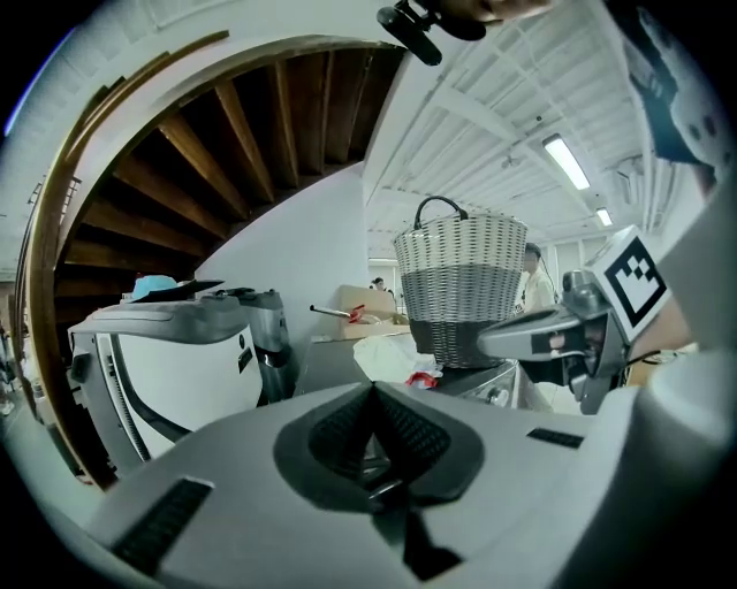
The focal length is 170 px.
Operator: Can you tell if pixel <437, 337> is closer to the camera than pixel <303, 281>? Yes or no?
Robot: Yes.
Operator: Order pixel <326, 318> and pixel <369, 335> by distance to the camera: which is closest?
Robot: pixel <369, 335>
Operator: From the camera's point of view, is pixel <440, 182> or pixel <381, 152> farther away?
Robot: pixel <440, 182>
